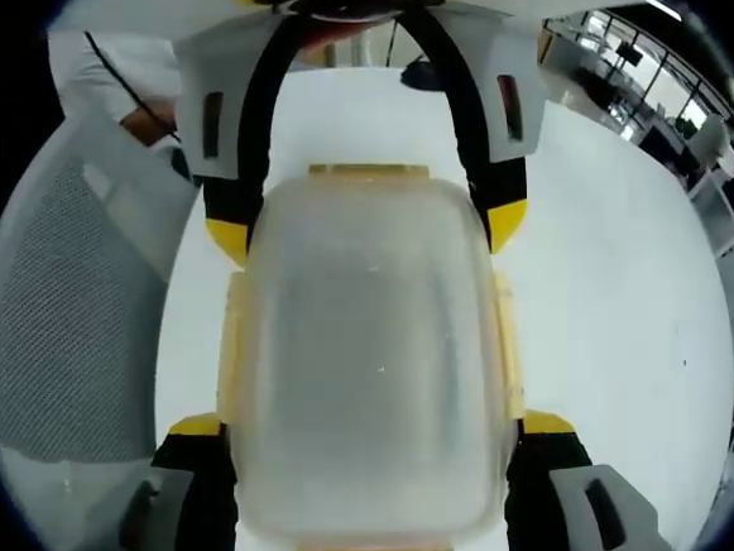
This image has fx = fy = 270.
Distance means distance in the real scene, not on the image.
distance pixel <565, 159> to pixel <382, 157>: 10 inches
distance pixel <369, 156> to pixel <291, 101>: 6 inches
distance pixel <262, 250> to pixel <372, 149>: 7 inches
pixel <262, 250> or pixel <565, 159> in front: pixel <262, 250>
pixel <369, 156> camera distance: 9 inches
